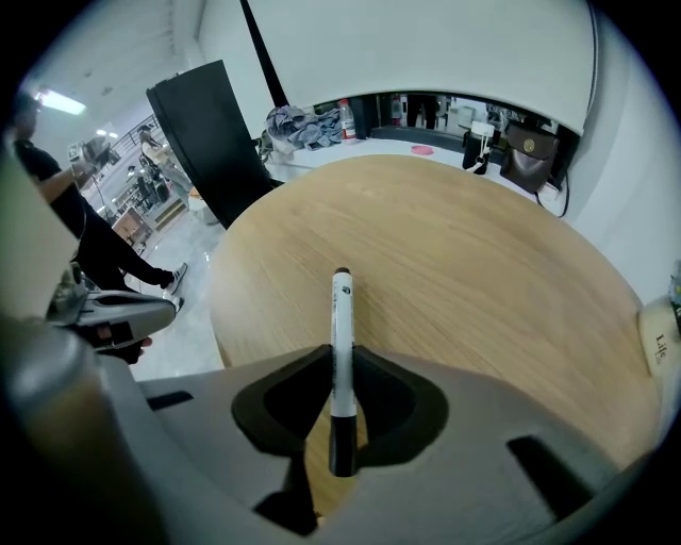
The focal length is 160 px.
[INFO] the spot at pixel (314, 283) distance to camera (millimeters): 159
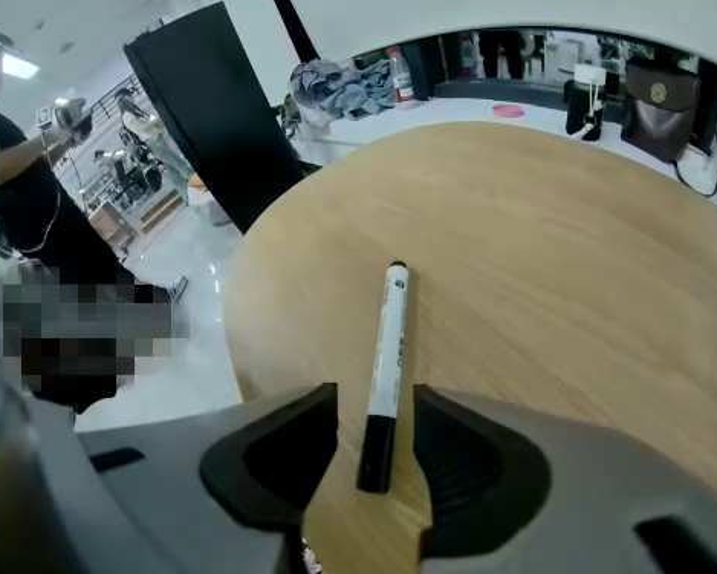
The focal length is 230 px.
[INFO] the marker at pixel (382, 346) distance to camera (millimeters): 136
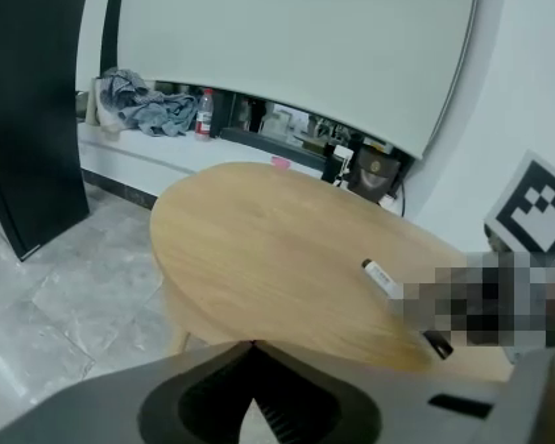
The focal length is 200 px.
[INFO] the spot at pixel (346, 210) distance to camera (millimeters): 427
